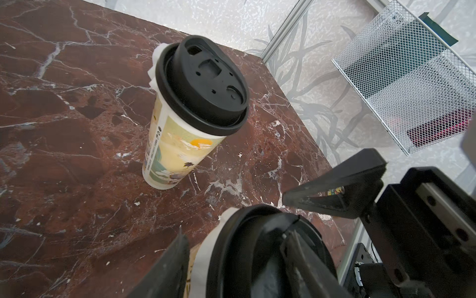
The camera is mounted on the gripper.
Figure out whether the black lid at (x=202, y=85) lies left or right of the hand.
The answer is left.
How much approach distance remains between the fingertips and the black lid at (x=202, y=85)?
That'd be 71 millimetres.
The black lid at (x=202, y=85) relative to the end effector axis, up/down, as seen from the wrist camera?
It's 71 millimetres up.
